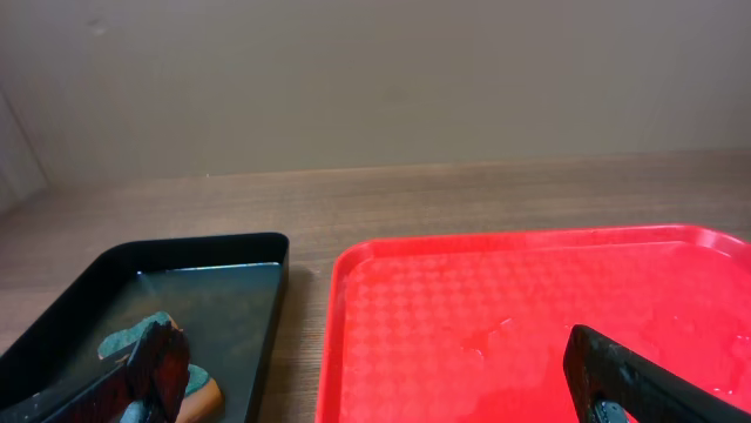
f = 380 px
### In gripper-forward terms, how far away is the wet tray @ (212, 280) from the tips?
~24.1 cm.

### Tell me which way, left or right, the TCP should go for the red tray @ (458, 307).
Right.

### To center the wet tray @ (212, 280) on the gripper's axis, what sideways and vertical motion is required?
Left: 16.2 cm and down: 15.5 cm.

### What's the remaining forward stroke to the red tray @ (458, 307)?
~19.3 cm.

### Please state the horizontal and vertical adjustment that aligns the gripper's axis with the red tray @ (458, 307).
Right: 7.3 cm and down: 14.8 cm.

